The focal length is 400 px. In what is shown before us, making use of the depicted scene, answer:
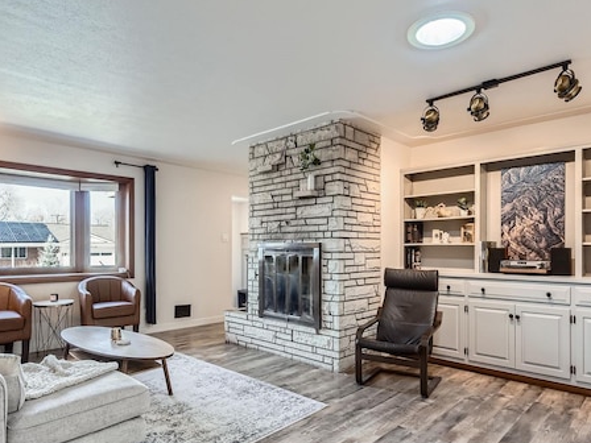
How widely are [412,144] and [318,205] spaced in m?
1.58

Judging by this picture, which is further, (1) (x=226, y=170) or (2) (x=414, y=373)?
(1) (x=226, y=170)

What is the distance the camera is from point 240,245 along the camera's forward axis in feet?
25.8

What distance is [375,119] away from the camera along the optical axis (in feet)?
12.9

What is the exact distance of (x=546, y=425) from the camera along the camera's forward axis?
2.56 metres

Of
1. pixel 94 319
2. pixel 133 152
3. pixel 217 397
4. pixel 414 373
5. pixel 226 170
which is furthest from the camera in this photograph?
pixel 226 170

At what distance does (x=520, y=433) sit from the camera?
2447mm

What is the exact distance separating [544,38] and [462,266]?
260cm

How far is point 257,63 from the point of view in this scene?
2.87 meters

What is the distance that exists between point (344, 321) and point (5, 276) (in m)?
3.94

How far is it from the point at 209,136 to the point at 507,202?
332cm

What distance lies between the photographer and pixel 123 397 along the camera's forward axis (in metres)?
1.98

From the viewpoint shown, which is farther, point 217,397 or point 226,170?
point 226,170

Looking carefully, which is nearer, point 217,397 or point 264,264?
point 217,397

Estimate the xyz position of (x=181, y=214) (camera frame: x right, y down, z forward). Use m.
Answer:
(-1.71, -0.09, 6.07)

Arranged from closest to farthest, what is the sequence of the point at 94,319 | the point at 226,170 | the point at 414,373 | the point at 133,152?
the point at 414,373
the point at 94,319
the point at 133,152
the point at 226,170

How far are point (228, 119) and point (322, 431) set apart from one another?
9.72ft

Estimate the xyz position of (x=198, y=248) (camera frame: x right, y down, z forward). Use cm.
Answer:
(-150, 44, 624)

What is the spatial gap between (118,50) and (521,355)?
4.00 metres

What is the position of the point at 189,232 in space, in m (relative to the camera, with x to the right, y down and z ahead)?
(-1.61, 0.19, 6.14)

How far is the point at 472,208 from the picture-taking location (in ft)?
13.9

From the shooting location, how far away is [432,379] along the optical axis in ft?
11.5

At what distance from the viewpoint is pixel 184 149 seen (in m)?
5.26
